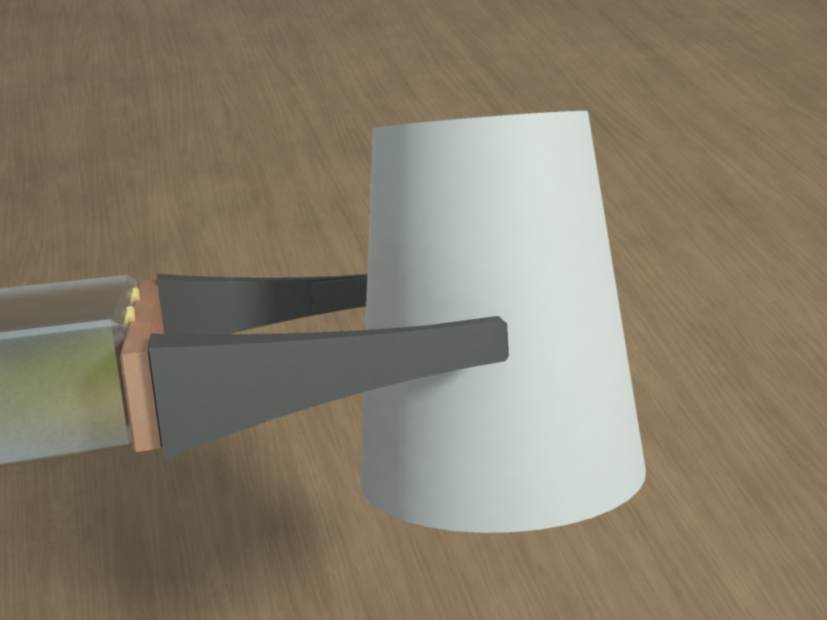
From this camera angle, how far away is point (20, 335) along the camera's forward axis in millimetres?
184

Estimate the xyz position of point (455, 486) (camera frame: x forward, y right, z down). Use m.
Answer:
(0.226, 0.011, 0.047)

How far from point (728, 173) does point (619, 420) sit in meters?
0.485

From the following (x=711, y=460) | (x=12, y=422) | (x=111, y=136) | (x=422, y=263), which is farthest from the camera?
(x=111, y=136)

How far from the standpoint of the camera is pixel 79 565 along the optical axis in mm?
421

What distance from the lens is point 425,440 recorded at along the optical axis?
22.9 cm

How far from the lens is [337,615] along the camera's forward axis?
40.0 centimetres

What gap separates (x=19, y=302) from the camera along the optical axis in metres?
0.225

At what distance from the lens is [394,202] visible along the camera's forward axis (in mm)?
230

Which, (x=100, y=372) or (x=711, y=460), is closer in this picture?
(x=100, y=372)

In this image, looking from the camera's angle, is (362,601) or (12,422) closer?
(12,422)

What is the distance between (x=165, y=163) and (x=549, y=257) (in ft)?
1.732

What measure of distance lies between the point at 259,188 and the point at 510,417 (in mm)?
474

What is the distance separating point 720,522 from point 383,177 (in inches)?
11.69

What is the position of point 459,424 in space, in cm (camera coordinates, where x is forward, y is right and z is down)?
(22.4, 1.2, 3.0)

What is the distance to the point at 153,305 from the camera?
23.2cm

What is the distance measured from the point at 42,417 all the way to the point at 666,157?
588 millimetres

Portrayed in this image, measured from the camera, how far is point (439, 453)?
0.744ft

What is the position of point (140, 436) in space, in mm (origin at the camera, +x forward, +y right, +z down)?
(177, -57, 26)

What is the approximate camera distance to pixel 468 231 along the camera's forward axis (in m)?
0.219

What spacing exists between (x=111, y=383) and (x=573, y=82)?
0.658 m

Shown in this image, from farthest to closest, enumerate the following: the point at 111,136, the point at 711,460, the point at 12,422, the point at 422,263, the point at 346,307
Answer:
the point at 111,136 > the point at 711,460 > the point at 346,307 > the point at 422,263 > the point at 12,422

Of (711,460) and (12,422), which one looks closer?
(12,422)
